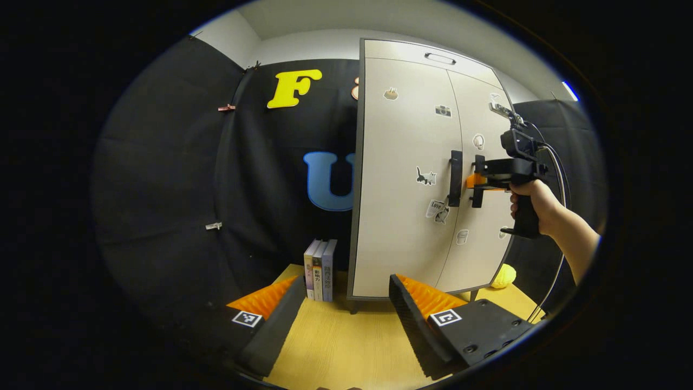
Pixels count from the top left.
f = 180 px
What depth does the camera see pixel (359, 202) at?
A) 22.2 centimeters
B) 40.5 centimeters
B
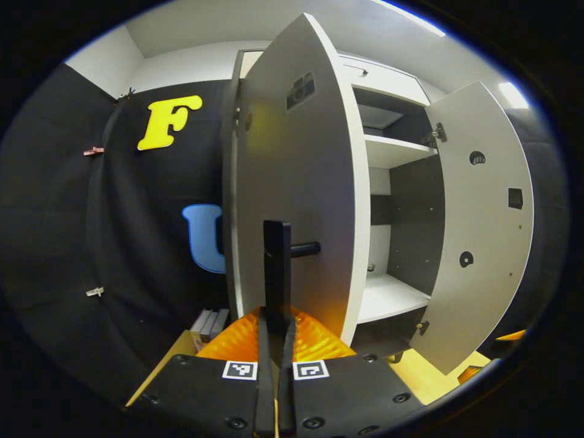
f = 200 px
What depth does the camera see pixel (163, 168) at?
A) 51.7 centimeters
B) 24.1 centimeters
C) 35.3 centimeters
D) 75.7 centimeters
A
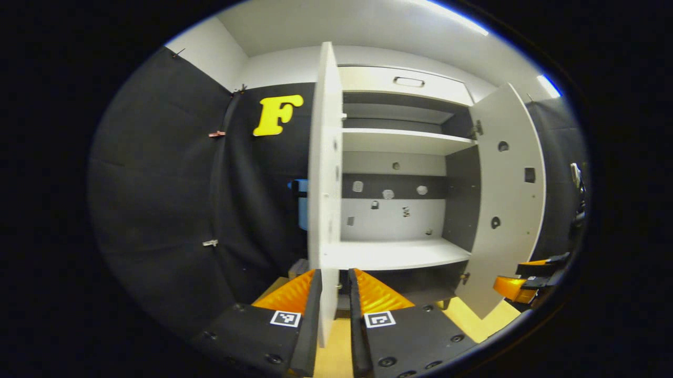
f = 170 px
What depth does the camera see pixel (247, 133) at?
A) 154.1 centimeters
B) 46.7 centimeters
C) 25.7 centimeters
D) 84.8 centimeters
D
